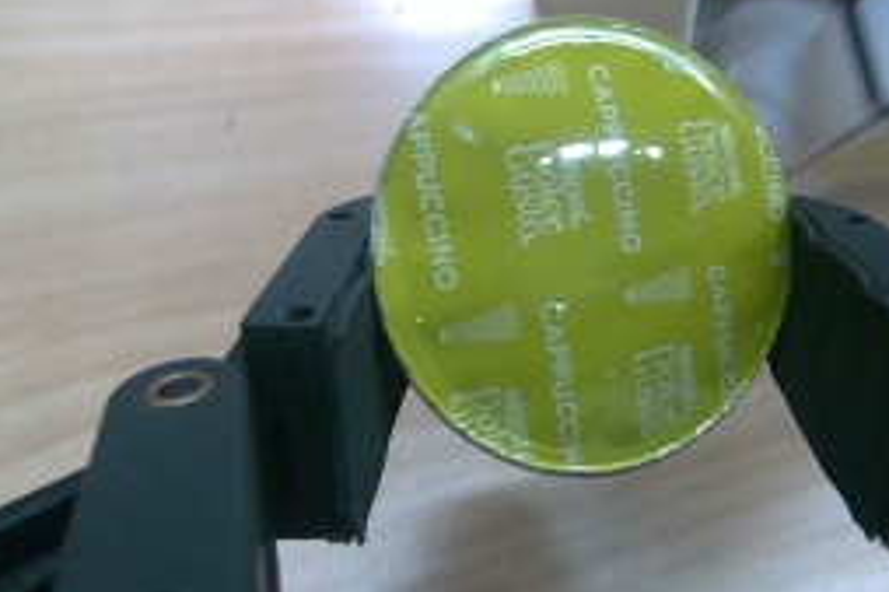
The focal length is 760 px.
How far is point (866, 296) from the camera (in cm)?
7.1
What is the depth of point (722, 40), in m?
0.183
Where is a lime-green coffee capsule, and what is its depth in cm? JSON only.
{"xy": [582, 243], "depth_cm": 7.7}
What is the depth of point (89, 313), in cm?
17.5
